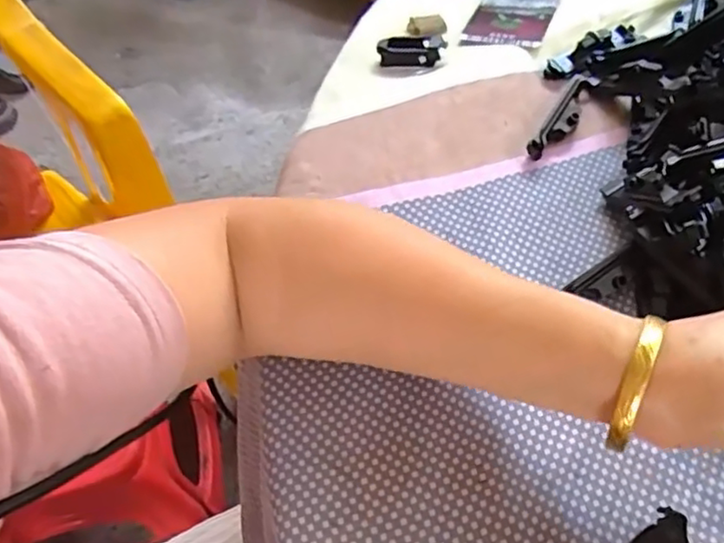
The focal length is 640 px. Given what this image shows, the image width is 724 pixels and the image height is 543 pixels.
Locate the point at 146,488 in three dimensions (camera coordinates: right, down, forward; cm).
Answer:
(-28.1, 29.2, 88.2)

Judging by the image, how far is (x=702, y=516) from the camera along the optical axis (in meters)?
0.267

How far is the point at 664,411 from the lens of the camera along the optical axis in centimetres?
21.7

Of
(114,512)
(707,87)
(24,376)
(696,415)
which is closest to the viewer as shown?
(696,415)

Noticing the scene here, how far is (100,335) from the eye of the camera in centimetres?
25.3

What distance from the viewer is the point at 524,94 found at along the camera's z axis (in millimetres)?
447

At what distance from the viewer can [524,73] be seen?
459mm

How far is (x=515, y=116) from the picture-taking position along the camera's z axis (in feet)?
1.429

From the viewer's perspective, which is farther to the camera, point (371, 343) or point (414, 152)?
point (414, 152)

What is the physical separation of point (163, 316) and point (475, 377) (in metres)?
0.133

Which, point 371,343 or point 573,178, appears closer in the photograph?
point 371,343

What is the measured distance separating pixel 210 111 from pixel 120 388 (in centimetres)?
164.5

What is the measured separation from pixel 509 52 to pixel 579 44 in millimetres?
51

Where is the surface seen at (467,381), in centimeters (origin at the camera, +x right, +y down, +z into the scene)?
(4.8, 4.9, 28.0)

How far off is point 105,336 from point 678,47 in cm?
40.4

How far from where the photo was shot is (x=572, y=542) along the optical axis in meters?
0.267

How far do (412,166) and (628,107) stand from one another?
0.530ft

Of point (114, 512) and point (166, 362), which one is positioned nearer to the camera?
point (166, 362)

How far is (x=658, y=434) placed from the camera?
0.223 metres

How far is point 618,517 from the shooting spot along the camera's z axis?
0.271 meters

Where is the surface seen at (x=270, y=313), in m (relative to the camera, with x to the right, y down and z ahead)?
(-0.040, 0.021, 0.305)

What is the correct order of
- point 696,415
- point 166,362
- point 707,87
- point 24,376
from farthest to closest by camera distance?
point 707,87 → point 166,362 → point 24,376 → point 696,415

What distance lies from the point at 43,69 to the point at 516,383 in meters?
0.818
